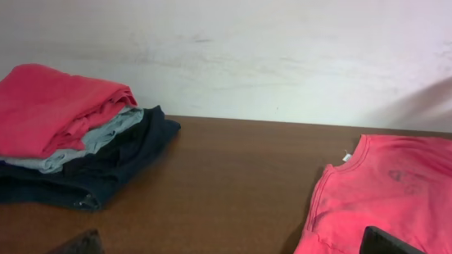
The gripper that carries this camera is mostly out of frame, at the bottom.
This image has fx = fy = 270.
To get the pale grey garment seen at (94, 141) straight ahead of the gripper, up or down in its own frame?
down

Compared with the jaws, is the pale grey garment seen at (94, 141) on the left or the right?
left

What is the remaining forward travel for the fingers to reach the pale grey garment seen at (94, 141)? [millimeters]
286

